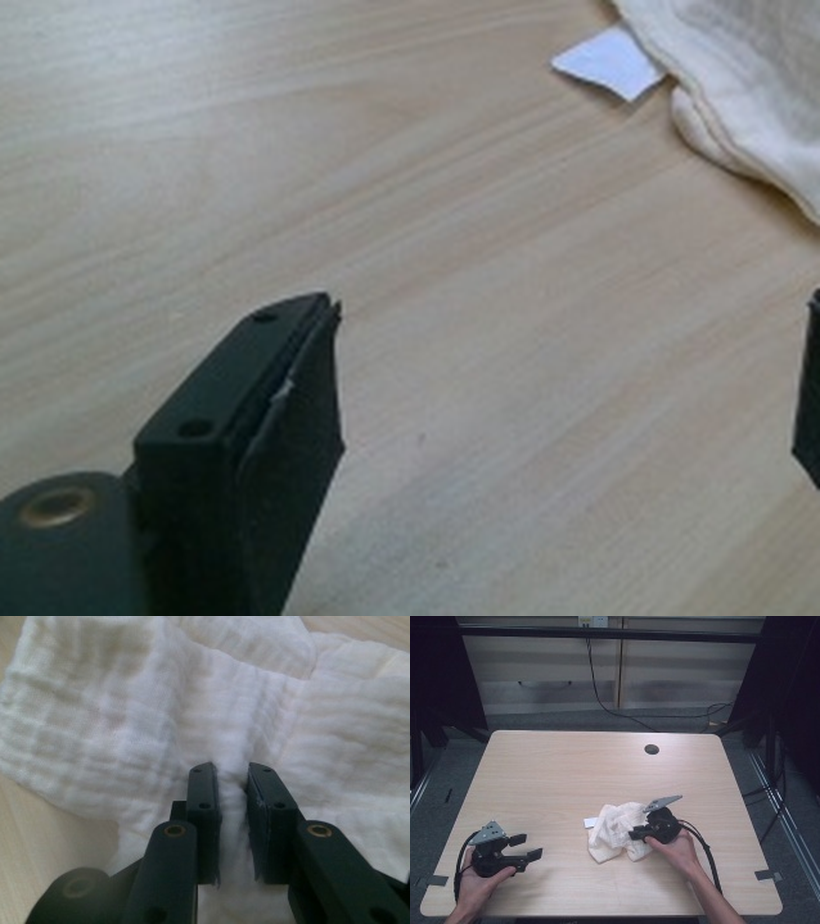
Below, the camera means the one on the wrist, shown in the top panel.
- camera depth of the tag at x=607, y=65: 23.9 cm
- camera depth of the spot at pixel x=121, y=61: 20.8 cm
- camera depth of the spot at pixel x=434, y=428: 15.6 cm
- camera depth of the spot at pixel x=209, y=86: 20.7 cm
